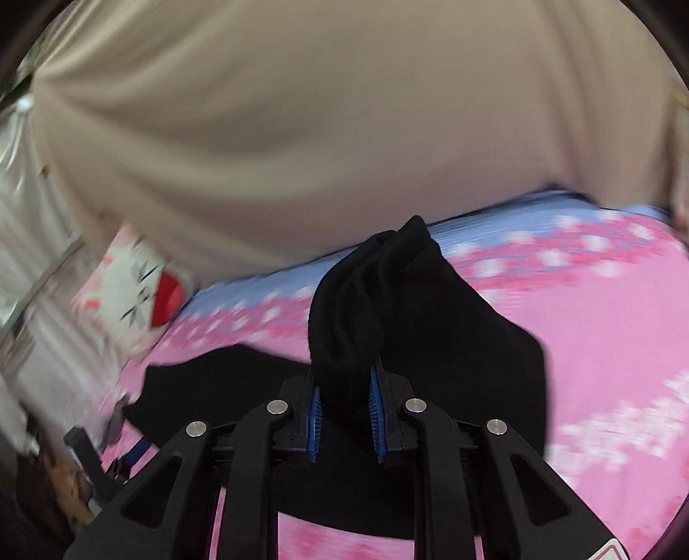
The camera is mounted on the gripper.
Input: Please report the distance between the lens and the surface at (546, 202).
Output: Around 36.4 cm
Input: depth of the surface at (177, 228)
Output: Around 53.8 cm
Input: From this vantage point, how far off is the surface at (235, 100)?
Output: Around 26.8 cm
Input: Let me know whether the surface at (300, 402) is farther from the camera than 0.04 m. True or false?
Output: True
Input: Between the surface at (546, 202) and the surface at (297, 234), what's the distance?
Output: Around 48.1 cm
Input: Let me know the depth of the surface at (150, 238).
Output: Around 61.9 cm
